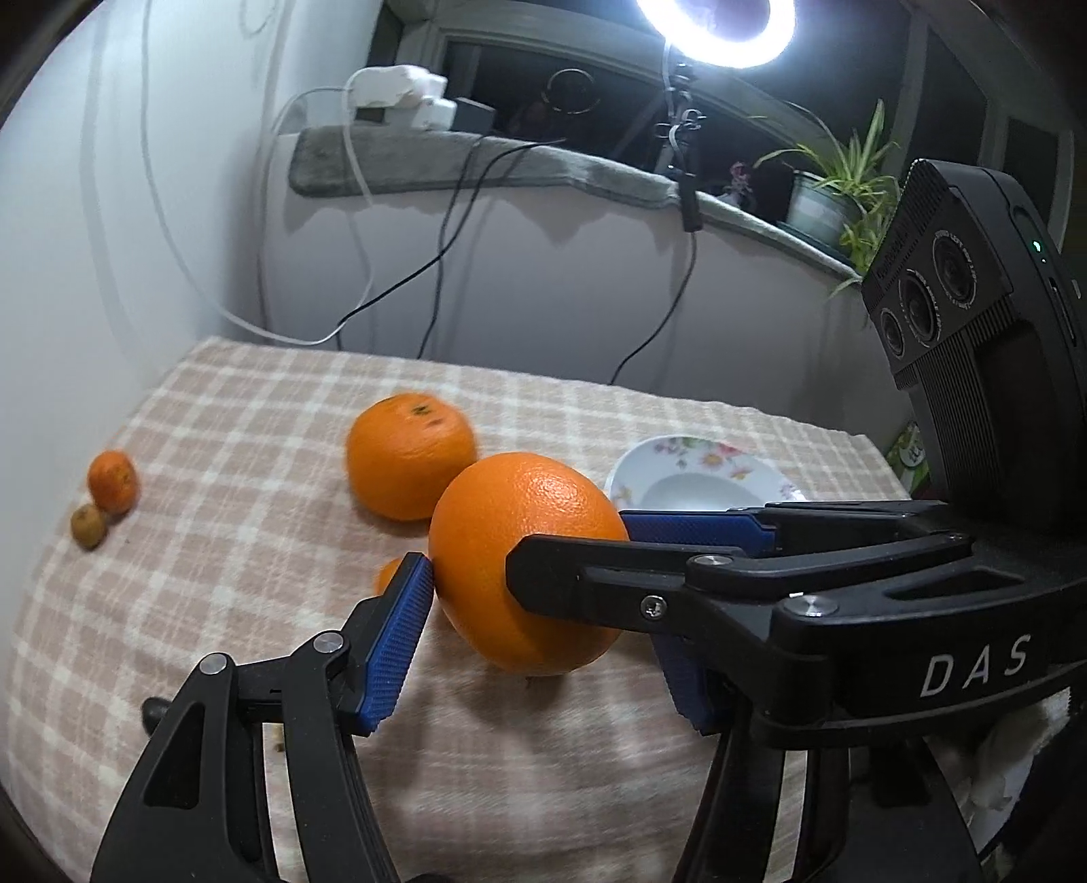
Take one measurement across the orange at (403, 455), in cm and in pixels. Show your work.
Actual size ≈ 7.0 cm
Edges: (363, 505), (445, 403)
Size in pixels = √((445 − 363)² + (505 − 403)²) = 131 px
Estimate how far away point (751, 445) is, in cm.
36.6
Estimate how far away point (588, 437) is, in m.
0.318
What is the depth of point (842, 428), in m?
0.654
